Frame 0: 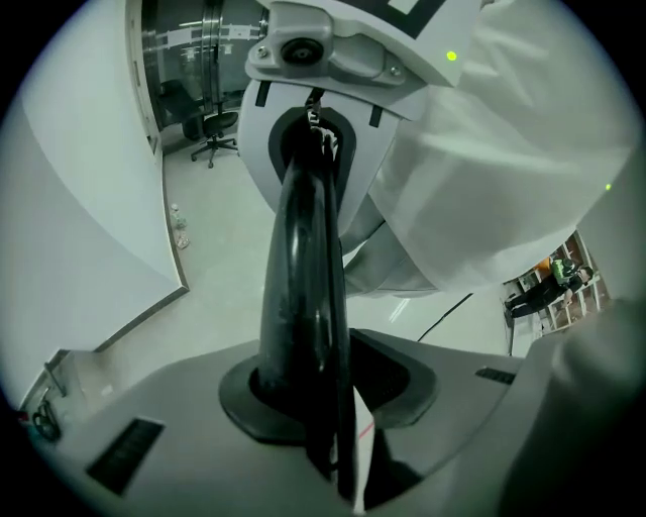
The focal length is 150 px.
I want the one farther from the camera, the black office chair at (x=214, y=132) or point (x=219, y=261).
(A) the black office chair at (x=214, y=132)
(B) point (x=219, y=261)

A

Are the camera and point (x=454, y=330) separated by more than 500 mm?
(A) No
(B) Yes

B

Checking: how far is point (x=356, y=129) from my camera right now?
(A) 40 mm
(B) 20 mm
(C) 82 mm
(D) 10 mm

C

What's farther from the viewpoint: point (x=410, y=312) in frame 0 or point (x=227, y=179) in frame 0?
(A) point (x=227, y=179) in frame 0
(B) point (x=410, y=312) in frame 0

A

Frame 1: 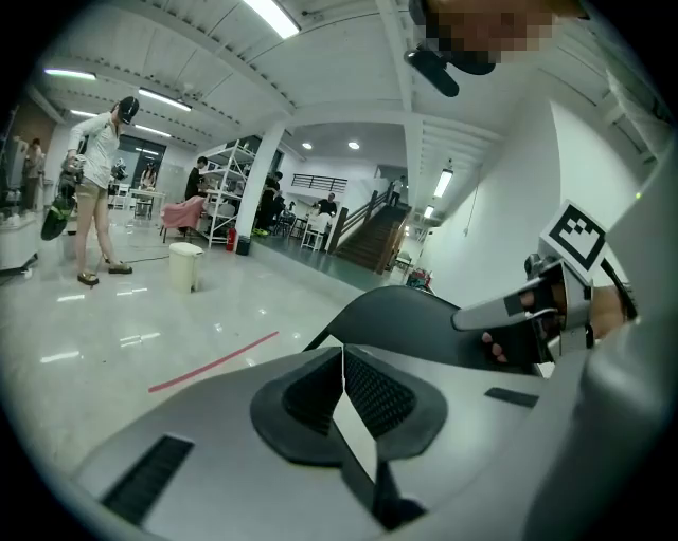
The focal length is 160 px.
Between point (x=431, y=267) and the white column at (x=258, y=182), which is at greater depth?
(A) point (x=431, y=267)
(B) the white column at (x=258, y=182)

A

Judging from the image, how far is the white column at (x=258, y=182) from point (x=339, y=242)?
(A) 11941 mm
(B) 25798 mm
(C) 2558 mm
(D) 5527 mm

C

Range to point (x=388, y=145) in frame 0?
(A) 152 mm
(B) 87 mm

B

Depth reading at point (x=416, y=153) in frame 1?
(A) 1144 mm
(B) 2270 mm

B

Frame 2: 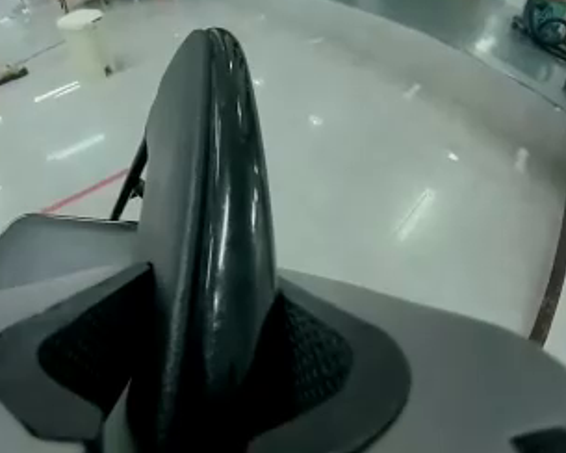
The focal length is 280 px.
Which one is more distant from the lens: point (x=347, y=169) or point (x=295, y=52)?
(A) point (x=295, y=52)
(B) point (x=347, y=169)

A

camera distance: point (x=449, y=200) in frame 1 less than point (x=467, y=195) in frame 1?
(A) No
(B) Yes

A

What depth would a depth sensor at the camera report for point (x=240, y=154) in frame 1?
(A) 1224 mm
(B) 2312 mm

B

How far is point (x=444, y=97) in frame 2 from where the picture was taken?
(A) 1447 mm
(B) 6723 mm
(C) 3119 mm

A

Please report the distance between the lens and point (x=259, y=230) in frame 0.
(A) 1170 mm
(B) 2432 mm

A

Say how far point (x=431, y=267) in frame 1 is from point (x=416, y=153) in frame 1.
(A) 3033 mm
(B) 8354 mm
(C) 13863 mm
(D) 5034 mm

A

